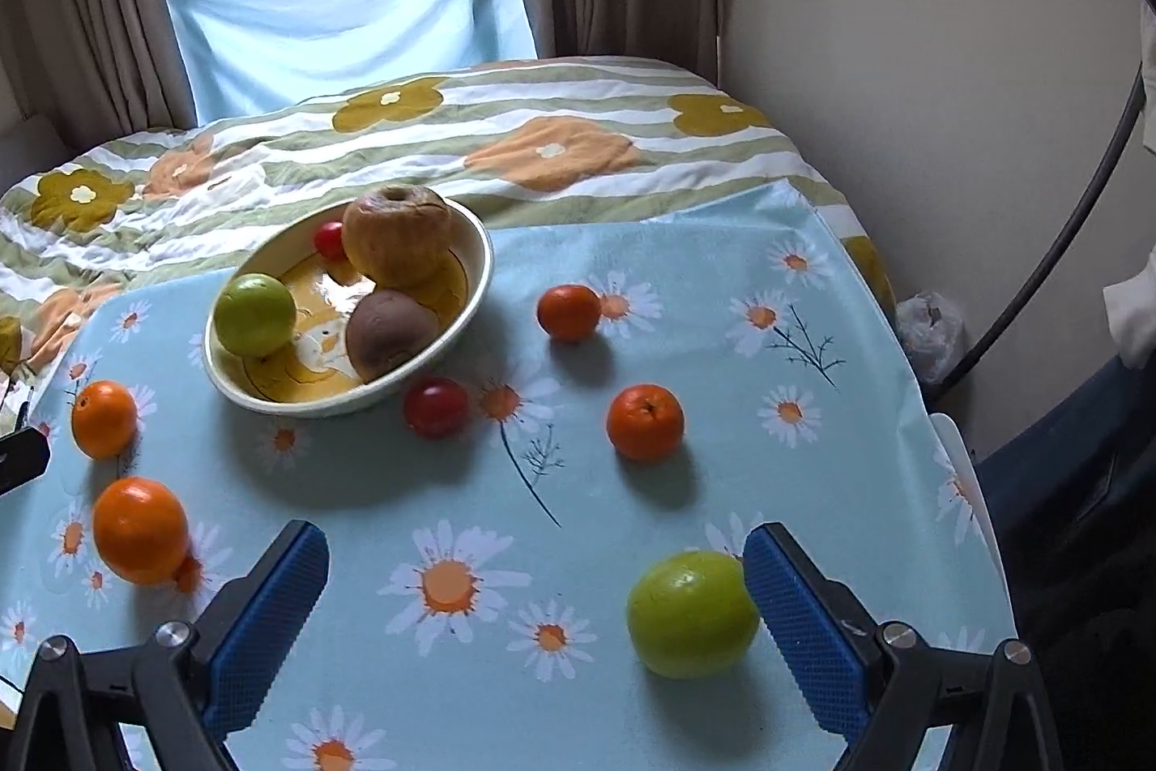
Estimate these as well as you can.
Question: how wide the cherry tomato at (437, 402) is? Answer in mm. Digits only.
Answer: 33

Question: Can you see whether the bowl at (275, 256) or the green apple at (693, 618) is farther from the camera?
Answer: bowl

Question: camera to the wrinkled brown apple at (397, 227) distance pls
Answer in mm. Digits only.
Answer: 272

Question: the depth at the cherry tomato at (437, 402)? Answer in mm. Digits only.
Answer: 245

